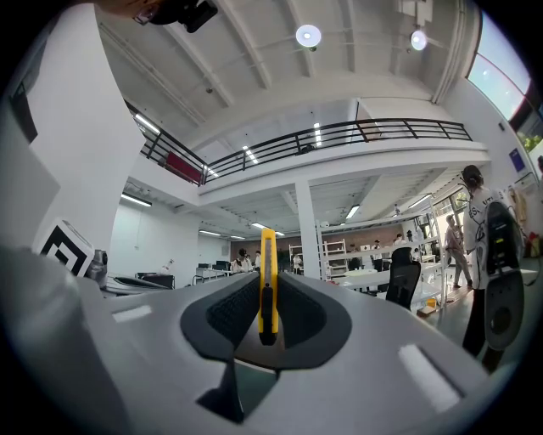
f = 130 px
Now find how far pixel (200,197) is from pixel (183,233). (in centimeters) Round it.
160 centimeters
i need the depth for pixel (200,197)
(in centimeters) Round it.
269 centimeters
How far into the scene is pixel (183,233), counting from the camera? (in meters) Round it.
3.42 meters
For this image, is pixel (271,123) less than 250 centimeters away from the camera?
no
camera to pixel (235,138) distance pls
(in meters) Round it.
5.03 meters
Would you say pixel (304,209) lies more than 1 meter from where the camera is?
yes
